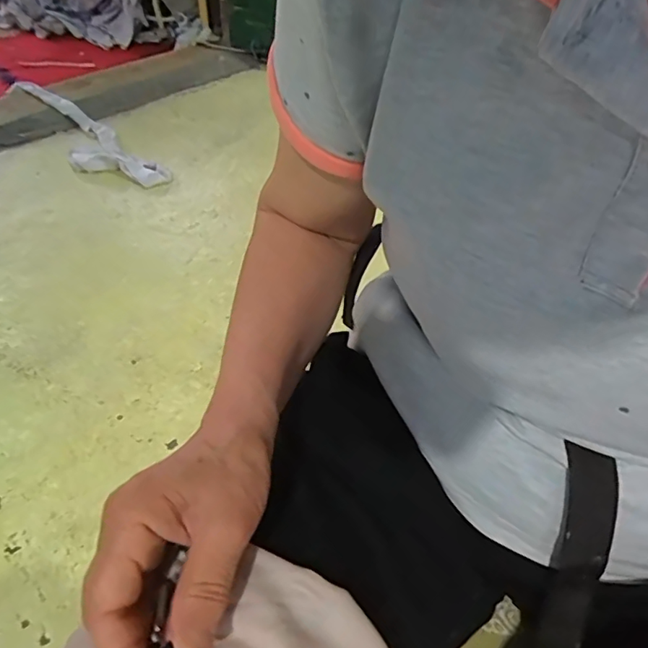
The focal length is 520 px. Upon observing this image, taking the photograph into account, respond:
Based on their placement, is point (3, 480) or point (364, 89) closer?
point (364, 89)

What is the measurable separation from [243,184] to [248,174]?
48 millimetres

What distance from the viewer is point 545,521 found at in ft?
0.959

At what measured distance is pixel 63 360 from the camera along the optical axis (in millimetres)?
986

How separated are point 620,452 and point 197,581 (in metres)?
0.216

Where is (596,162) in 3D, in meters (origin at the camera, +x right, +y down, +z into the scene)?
(0.098, -0.058, 0.188)

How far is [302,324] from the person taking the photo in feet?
1.184

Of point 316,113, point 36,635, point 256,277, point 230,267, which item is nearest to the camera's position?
point 316,113

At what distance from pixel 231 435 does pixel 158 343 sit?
791 mm

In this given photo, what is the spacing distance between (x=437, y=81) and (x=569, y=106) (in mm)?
54

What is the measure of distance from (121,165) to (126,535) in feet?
4.735

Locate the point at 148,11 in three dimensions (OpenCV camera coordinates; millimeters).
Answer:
(-726, -1294, 2188)

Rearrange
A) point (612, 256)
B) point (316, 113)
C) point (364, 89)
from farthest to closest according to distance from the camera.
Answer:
1. point (316, 113)
2. point (364, 89)
3. point (612, 256)

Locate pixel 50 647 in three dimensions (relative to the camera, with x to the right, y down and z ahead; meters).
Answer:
(-0.348, 0.412, 0.662)

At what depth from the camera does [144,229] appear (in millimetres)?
1301

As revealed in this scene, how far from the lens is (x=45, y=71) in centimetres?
199.4

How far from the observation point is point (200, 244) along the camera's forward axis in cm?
127.8

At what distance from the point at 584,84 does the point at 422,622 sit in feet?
1.084

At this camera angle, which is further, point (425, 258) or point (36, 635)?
point (36, 635)

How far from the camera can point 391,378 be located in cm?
35.4

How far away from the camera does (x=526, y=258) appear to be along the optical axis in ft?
0.709

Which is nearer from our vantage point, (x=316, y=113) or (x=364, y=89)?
(x=364, y=89)

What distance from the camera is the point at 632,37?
0.151 meters
